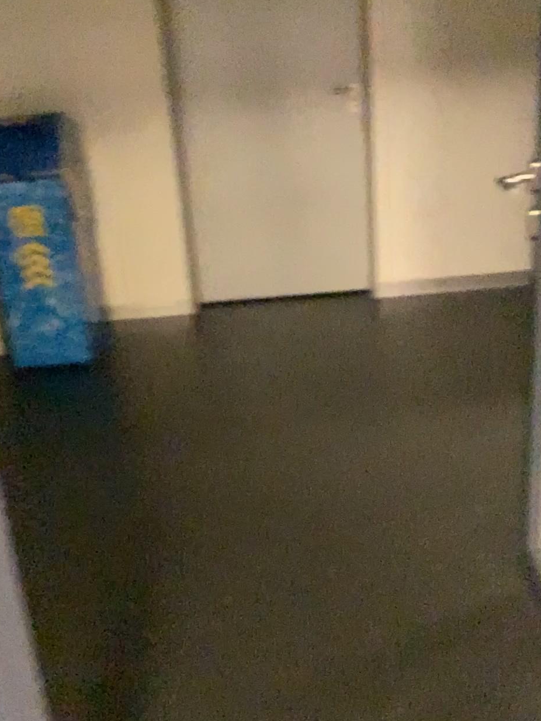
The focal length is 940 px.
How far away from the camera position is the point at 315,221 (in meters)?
4.89

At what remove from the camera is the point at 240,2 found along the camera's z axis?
14.7 ft

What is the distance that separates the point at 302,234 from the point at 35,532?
2.53 m

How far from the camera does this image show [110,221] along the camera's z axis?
186 inches

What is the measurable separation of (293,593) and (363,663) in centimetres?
34

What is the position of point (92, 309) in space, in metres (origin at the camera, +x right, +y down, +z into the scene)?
(-0.93, -0.27, 4.86)

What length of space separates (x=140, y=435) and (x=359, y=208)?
195cm

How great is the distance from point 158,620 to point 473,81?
3163 millimetres

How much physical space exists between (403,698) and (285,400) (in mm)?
1757

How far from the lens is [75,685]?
216 cm

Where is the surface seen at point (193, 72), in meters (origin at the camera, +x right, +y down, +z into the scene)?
(-0.38, -1.40, 4.60)

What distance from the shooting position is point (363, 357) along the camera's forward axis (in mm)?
4093

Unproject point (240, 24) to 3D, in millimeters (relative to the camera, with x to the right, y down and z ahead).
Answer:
(-142, -1603, 4530)

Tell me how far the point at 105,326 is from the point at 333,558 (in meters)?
2.47

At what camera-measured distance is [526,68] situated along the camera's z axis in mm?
4515

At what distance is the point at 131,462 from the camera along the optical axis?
3.29 meters

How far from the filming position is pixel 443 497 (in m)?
2.89

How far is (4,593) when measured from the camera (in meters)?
1.22
